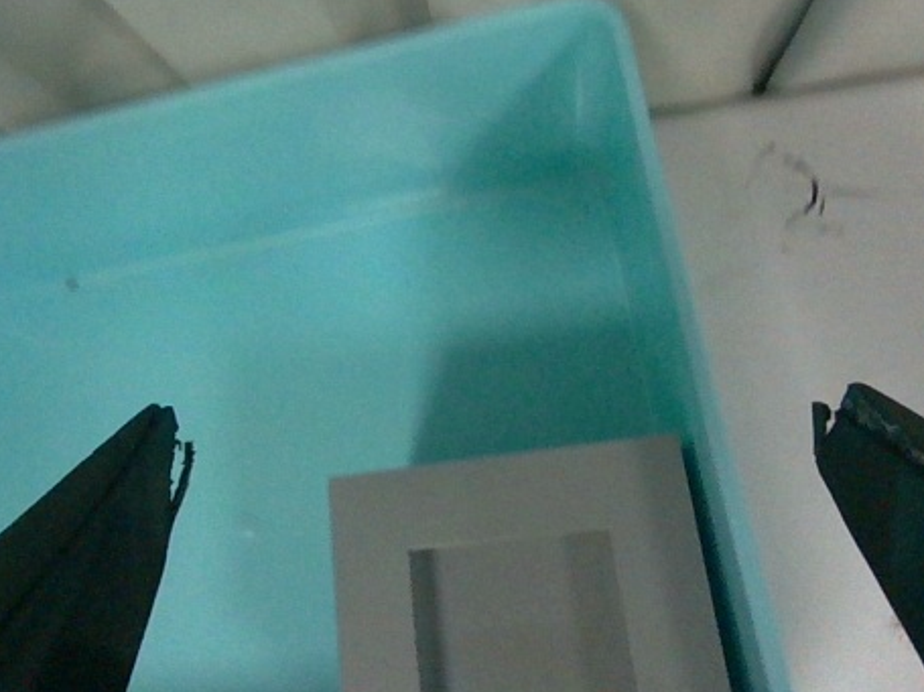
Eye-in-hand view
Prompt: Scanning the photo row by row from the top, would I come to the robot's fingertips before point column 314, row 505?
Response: Yes.

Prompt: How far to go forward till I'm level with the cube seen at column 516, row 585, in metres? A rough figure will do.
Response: 0.05 m.

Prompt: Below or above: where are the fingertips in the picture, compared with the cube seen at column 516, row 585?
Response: Above.

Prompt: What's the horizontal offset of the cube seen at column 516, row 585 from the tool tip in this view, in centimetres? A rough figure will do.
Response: Right: 2 cm.

